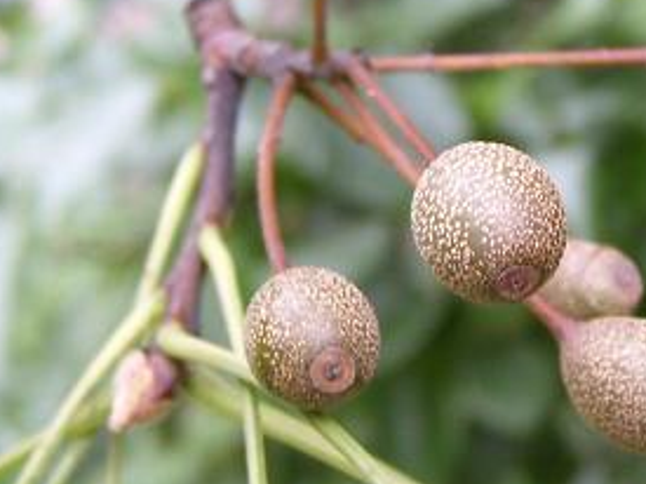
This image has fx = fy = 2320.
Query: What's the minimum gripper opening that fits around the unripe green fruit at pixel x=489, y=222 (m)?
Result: 0.010 m
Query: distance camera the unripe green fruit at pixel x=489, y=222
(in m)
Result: 0.151 m
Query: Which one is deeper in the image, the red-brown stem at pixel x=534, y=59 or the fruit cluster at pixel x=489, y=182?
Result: the red-brown stem
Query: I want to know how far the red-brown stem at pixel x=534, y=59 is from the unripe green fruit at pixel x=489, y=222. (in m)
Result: 0.028 m
